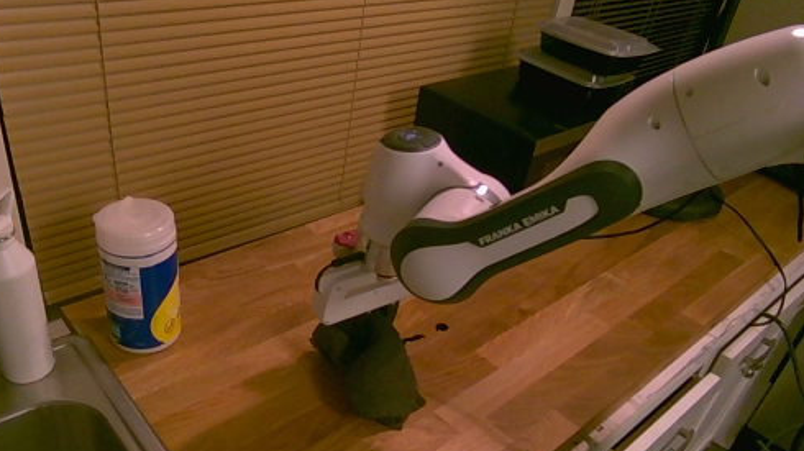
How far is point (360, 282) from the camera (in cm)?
83.0
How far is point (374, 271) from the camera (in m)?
0.82
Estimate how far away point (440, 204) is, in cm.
70.7
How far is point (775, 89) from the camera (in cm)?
50.1
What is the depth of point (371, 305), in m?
0.87
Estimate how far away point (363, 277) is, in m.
0.83
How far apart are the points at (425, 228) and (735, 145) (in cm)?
27.3
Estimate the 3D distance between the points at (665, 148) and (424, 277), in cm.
24.7
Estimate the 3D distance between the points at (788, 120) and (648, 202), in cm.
11.7
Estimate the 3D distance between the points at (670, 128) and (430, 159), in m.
0.24
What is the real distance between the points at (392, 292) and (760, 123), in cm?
46.7
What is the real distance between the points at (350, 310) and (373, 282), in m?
0.05
